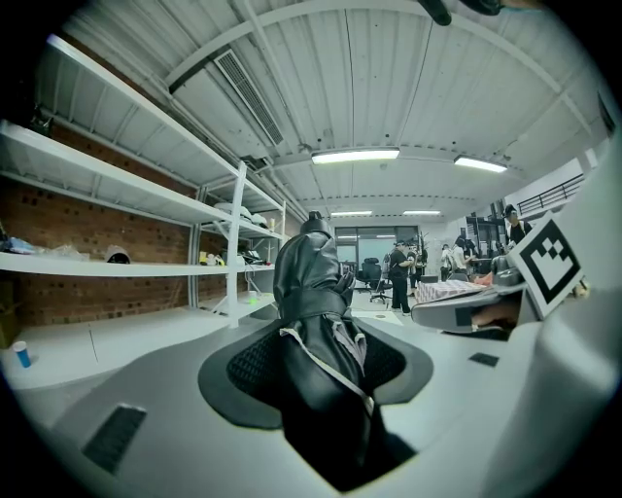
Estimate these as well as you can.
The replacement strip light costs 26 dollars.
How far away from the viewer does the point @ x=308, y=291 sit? 0.09 meters
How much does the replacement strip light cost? 26 dollars
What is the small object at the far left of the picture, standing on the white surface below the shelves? It looks like a small blue cup.
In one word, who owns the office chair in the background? Unknown
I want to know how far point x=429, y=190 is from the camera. 3.08 meters
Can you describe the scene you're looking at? I see a workshop-like room with a white ceiling, bright strip lights and white shelves along a brick wall on the left. In the middle, close to me, is a black, shiny, leather-like object with a pale strap. Several people are in the background, and a panel with a black-and-white square marker is on the right.
